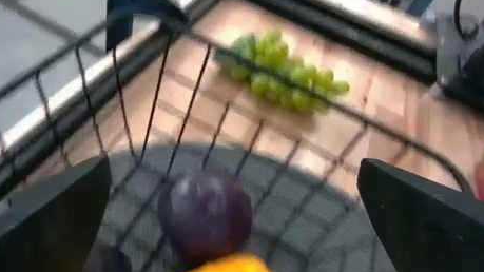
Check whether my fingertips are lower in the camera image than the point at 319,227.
no

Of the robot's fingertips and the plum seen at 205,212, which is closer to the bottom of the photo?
the plum seen at 205,212

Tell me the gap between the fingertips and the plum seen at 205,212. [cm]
10.1 centimetres

